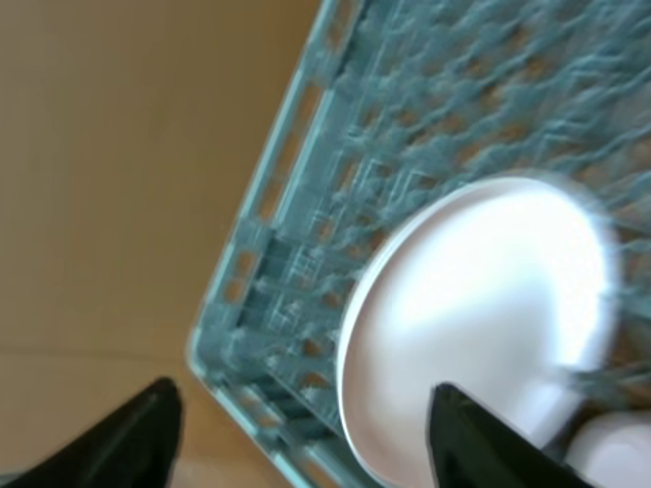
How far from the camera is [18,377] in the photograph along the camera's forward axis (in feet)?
1.476

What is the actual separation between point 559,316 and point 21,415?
53.1 cm

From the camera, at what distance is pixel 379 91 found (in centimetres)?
45.7

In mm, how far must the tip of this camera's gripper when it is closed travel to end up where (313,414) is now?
358

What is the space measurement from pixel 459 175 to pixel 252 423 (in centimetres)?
28.0

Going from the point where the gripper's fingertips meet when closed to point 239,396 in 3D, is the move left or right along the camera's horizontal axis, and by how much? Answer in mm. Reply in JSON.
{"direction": "left", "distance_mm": 77}

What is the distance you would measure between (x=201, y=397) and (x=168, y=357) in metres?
0.075

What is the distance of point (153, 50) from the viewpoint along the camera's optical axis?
17.81 inches

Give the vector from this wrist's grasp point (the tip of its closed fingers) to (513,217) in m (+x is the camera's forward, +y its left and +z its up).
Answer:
(0.156, -0.110, 0.049)

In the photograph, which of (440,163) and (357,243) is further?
(357,243)

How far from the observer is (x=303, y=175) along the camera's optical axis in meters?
0.480

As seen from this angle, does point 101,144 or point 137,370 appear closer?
point 101,144

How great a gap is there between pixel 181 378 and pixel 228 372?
176mm

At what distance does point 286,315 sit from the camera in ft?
1.568

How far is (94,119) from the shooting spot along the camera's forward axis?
0.432m

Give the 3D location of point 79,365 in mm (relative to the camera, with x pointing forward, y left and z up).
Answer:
(492, 283, -140)

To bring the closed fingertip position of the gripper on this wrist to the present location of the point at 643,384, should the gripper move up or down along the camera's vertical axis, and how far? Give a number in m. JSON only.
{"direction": "down", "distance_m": 0.054}

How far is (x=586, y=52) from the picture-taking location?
33.4cm

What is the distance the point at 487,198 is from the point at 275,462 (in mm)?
258

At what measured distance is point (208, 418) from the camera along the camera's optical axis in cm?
57.3

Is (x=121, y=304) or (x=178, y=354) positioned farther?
(x=178, y=354)

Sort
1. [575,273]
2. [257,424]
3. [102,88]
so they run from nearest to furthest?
[575,273], [257,424], [102,88]

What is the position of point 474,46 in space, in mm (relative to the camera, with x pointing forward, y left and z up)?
(394, -131, 174)

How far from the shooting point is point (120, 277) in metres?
0.495

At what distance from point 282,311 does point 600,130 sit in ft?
1.085

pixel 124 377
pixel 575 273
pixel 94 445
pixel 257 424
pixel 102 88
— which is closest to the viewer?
pixel 94 445

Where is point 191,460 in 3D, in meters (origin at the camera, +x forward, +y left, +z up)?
(0.576, 0.178, -0.288)
